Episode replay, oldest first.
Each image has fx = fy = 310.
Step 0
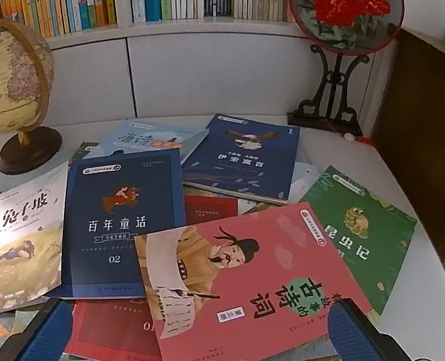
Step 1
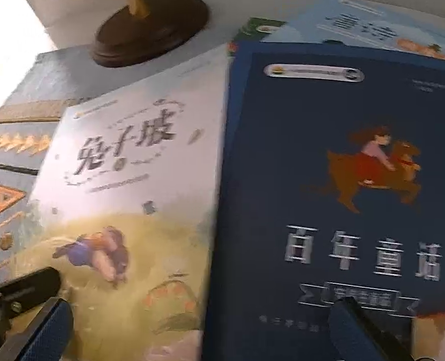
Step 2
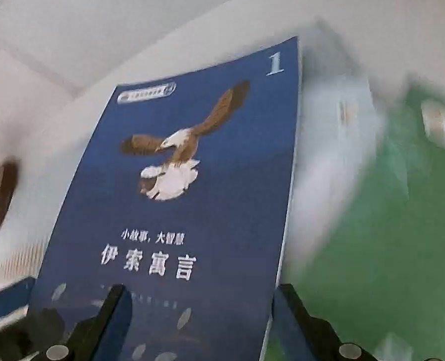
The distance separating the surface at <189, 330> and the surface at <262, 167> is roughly 91 millimeters.
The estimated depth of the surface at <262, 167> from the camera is 163 millimeters.
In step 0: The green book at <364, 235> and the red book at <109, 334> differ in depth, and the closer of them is the red book.
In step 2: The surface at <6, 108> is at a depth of 380 millimeters.
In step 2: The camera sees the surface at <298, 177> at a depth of 159 millimeters.
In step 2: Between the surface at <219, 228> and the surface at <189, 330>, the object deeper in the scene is the surface at <219, 228>.
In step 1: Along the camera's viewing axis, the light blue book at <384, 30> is 228 millimeters out.
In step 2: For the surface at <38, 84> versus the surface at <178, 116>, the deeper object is the surface at <38, 84>.
